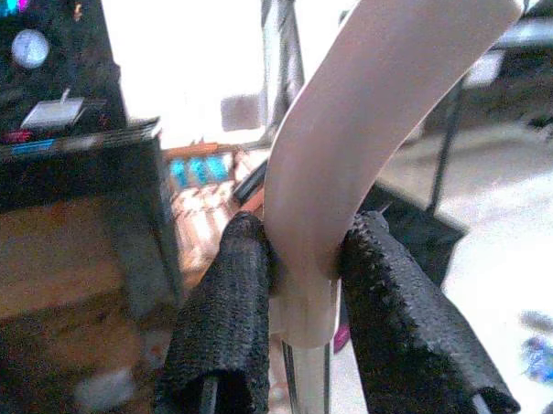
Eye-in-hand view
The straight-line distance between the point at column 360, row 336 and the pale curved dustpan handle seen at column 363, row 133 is 0.041 m.
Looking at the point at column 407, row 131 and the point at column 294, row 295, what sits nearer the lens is the point at column 407, row 131.
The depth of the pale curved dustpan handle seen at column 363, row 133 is 0.073 m.
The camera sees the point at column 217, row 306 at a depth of 0.063 m.
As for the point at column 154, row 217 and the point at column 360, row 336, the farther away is the point at column 154, row 217.
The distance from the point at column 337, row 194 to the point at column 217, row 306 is 0.034 m.
